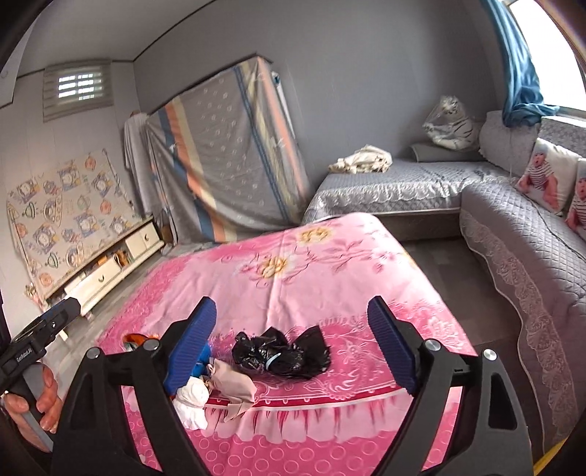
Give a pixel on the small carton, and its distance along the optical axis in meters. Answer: not in frame
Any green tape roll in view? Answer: no
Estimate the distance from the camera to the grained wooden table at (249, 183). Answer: not visible
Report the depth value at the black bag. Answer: roughly 0.25 metres
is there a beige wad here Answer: yes
